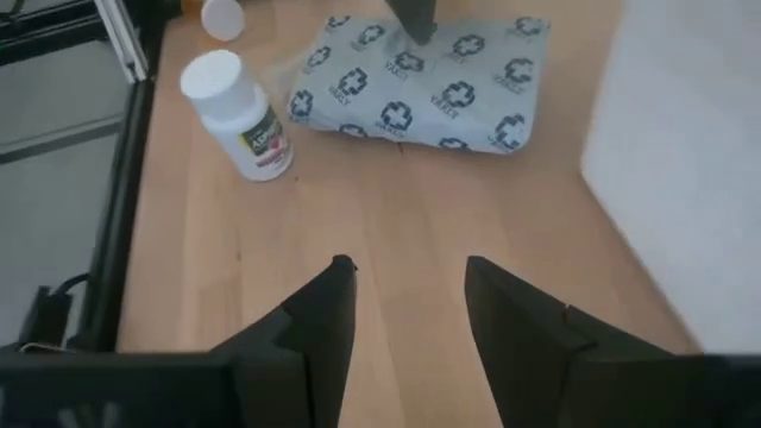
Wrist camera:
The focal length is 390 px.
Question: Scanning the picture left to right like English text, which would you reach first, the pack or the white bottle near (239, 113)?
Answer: the white bottle

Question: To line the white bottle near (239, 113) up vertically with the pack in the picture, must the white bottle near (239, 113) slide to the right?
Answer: yes

